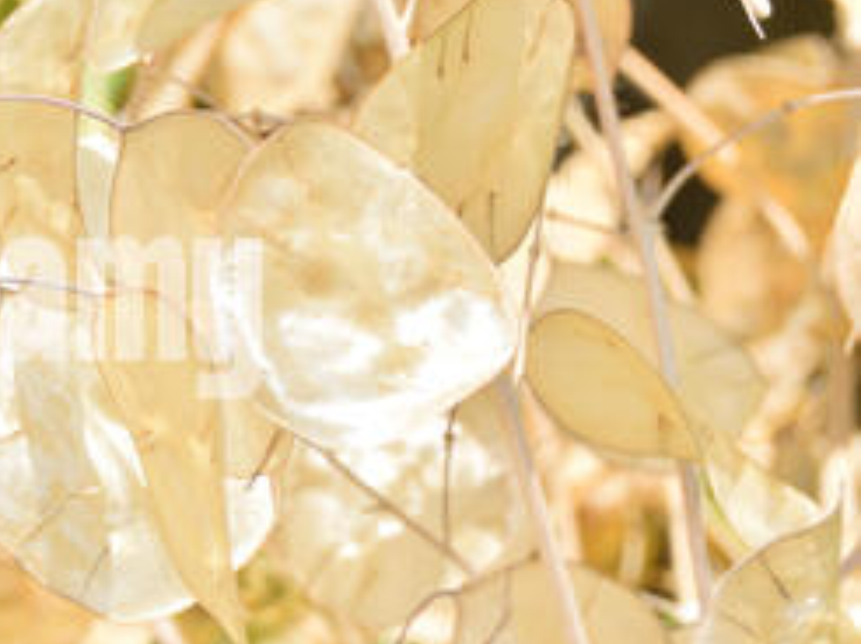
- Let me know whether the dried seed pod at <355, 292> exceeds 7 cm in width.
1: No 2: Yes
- 1: No
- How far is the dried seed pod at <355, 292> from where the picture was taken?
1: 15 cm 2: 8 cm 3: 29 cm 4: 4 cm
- 3: 29 cm
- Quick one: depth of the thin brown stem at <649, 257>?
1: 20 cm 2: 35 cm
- 2: 35 cm
